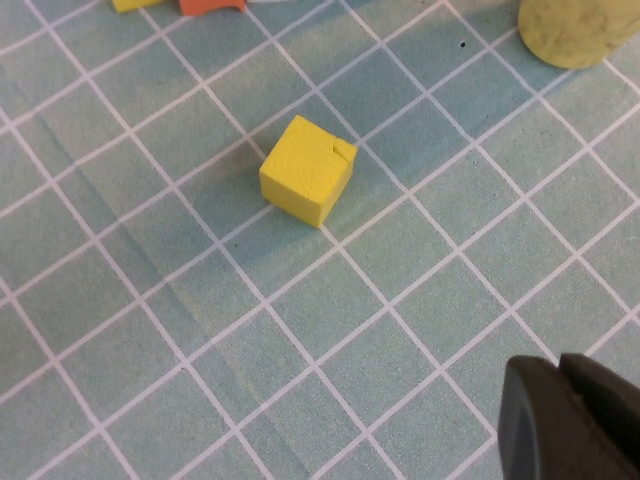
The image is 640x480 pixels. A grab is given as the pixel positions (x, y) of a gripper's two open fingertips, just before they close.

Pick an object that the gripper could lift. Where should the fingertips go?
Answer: [[260, 156], [354, 211]]

